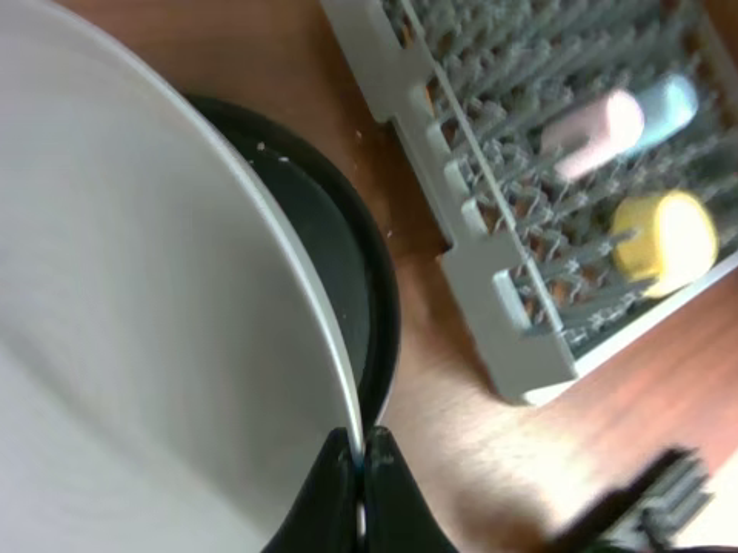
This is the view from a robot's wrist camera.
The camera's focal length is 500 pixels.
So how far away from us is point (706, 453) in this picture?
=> Close to 61.2 centimeters.
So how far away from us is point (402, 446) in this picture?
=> Close to 44.6 centimeters.
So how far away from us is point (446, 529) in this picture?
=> Close to 44.6 centimeters.
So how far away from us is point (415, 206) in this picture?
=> Close to 51.4 centimeters.
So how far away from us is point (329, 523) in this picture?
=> Close to 6.1 centimeters.
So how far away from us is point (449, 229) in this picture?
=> Close to 48.3 centimeters.
